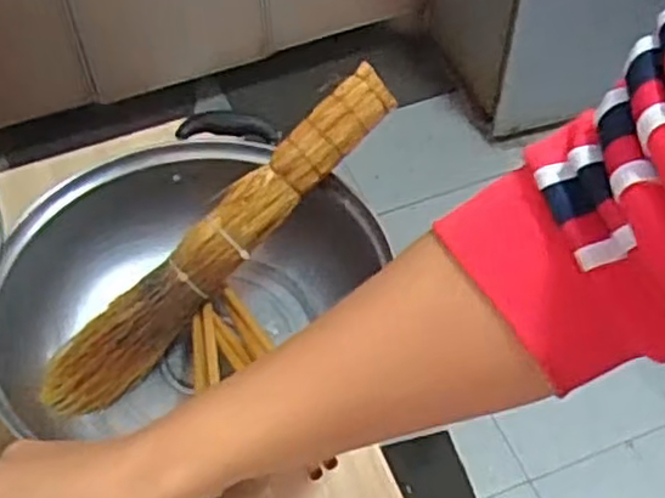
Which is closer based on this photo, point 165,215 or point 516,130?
point 165,215

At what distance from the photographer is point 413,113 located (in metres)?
1.654

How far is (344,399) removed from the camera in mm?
300

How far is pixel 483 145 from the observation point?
5.386 feet

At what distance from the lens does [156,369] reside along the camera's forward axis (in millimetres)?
560

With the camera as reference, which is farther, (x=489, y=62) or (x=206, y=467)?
(x=489, y=62)

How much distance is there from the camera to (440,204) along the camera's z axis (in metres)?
1.566

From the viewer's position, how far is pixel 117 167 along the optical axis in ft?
1.916

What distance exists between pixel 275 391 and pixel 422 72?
1.513 m

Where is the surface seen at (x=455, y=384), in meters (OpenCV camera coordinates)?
(0.045, 0.050, 0.300)

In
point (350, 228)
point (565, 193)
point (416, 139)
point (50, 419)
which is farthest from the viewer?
point (416, 139)

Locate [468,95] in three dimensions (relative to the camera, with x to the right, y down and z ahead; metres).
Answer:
(0.293, -0.332, 1.751)

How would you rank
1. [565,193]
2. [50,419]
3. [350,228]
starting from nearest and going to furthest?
1. [565,193]
2. [50,419]
3. [350,228]

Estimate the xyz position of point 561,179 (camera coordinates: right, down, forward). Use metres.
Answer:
(0.079, -0.024, 0.284)

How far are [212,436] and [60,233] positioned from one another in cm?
35.0

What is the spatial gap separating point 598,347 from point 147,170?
15.34 inches

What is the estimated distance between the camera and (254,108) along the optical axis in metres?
1.775

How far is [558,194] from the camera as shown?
284 mm

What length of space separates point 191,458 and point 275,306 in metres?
0.295

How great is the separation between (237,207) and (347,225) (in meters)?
0.092

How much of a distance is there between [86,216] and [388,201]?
98.0cm

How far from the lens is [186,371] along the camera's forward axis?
0.567 m

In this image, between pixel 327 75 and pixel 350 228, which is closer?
pixel 350 228
